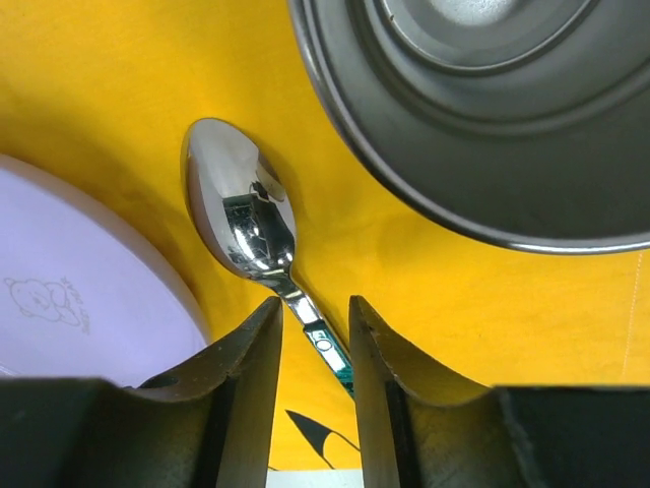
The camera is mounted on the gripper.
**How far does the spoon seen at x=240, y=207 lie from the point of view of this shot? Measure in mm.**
~146 mm

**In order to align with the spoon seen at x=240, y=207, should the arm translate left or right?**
Left

